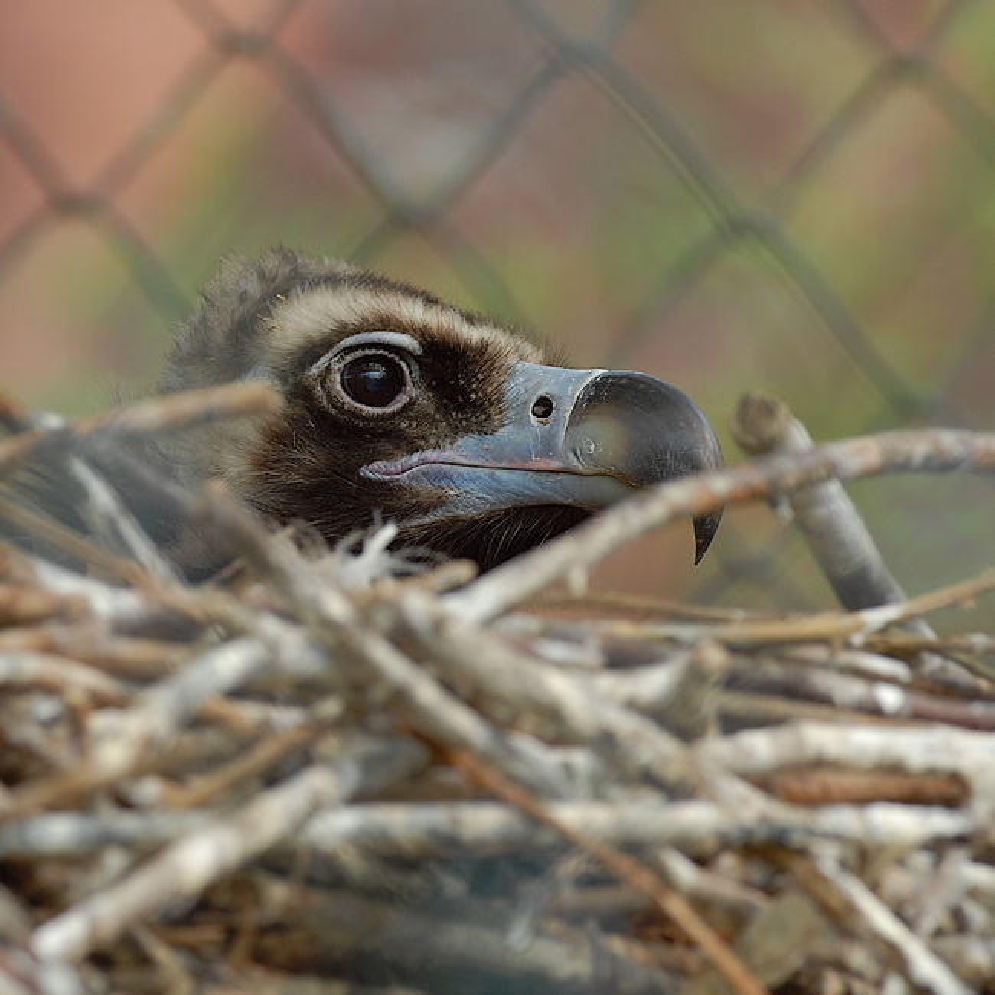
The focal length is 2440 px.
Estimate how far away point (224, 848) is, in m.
0.580
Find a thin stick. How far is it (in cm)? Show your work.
Position in the image: (626, 873)
Edges: (455, 753), (767, 992)
Size in the image = √((767 − 455)² + (992 − 753)²) = 393 px
Physical size ≈ 9.7 cm
Depth = focal length × physical size / size in the image = 2440 × 9.7 / 393 = 60.2 cm
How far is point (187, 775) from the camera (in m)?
0.615
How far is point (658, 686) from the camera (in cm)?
61.5
